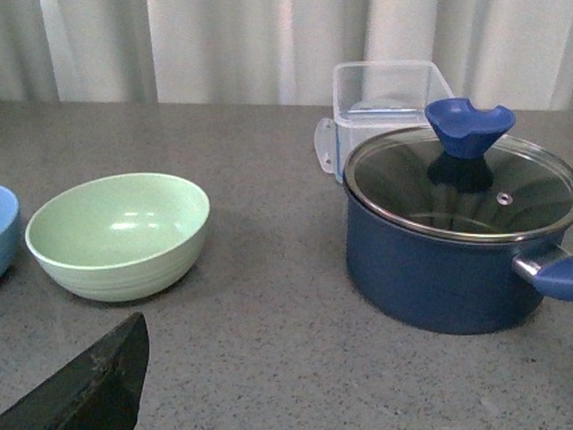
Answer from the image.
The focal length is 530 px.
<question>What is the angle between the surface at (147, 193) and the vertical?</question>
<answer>26°</answer>
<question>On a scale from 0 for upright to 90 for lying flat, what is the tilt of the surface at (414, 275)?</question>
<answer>8°</answer>
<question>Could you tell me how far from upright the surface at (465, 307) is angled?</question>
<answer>9°</answer>
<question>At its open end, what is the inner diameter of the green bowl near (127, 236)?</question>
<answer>12.6 cm</answer>
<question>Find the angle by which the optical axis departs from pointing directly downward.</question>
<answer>59°</answer>
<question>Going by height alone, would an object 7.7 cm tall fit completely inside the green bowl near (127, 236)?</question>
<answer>No</answer>
